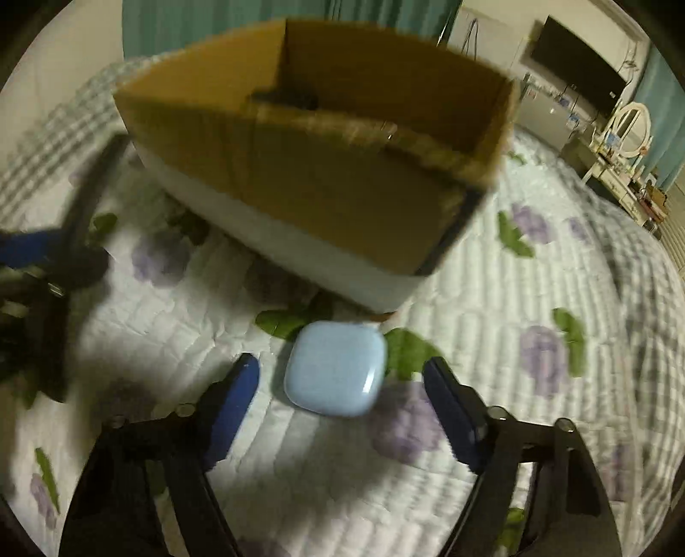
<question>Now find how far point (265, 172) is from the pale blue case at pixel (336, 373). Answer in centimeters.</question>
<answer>Roughly 8.8 cm.</answer>
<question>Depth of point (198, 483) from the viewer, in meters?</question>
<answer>Roughly 0.045 m.</answer>
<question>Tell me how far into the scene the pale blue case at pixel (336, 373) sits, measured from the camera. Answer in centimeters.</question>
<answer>Roughly 11.6 cm.</answer>
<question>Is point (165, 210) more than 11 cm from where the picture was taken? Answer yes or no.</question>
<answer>Yes.</answer>
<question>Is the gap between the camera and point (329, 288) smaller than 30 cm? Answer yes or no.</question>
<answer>Yes.</answer>
